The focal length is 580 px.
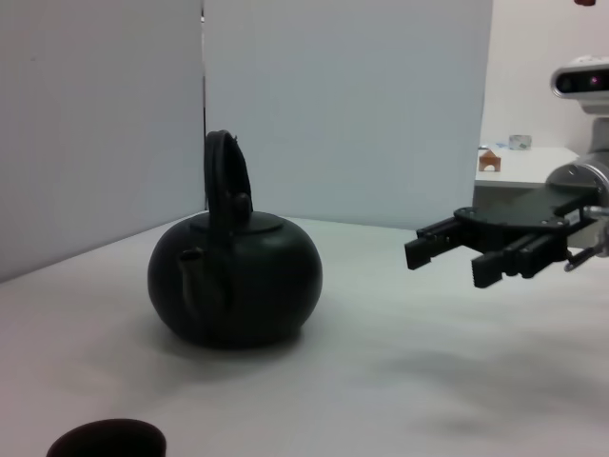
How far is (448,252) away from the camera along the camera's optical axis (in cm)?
68.9

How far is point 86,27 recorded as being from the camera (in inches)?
24.80

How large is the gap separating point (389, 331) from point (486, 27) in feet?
1.497

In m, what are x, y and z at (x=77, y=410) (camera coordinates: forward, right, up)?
(0.345, -0.130, -0.106)

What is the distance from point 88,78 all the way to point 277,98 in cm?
28.1

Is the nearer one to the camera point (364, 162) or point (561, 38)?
point (364, 162)

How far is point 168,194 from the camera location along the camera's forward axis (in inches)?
31.92

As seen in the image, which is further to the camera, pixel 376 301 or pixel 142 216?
pixel 142 216

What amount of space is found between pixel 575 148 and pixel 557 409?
2.151 metres

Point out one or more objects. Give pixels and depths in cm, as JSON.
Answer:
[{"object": "teapot", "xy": [235, 278], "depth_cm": 38.9}]

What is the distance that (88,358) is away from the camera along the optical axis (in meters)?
0.411

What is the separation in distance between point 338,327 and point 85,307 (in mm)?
220

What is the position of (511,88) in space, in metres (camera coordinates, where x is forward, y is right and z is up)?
(2.260, 0.824, 0.552)

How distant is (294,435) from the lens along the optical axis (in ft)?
1.057

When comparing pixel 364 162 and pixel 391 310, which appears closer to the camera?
pixel 391 310

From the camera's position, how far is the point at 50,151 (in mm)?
602

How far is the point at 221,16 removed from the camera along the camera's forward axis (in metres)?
0.840

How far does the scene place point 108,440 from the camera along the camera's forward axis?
0.283 m
